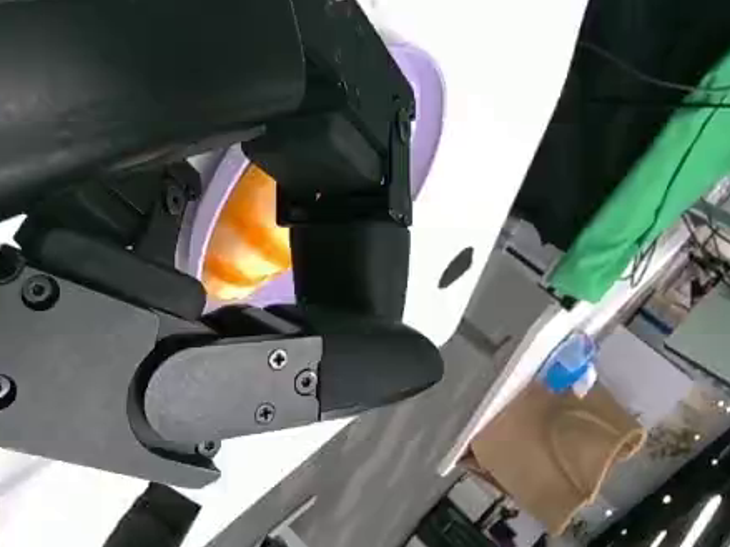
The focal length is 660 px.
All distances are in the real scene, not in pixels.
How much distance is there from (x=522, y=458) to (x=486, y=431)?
8.7 cm

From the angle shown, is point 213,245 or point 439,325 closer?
point 213,245

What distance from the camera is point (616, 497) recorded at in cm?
610.5

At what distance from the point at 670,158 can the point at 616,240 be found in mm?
129

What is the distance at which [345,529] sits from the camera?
4.237 metres

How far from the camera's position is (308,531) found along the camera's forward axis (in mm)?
3680

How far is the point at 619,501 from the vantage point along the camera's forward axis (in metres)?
6.107

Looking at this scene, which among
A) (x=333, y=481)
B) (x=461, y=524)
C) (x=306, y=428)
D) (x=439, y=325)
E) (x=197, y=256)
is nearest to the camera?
(x=197, y=256)

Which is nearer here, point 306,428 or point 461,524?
point 306,428

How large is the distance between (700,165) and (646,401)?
20.081 ft

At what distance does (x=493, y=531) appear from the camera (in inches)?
235.80

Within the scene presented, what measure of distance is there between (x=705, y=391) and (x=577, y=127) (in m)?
6.289

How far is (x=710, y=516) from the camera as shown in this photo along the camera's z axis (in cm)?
502.5

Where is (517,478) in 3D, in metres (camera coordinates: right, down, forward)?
(0.302, 0.409, 1.320)

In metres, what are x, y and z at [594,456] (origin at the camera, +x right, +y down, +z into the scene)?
(0.450, 0.363, 1.317)

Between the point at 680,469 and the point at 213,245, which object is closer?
the point at 213,245

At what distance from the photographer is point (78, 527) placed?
439 millimetres

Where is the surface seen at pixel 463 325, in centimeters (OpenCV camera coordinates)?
(18.9, 10.1, 129.5)

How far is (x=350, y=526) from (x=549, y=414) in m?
3.257

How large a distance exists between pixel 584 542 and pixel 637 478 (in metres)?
0.792

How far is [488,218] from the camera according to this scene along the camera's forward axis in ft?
2.307

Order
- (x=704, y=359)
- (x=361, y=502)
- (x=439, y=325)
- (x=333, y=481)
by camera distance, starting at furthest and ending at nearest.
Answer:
(x=361, y=502) > (x=333, y=481) > (x=704, y=359) > (x=439, y=325)

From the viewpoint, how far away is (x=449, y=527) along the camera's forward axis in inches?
233.04
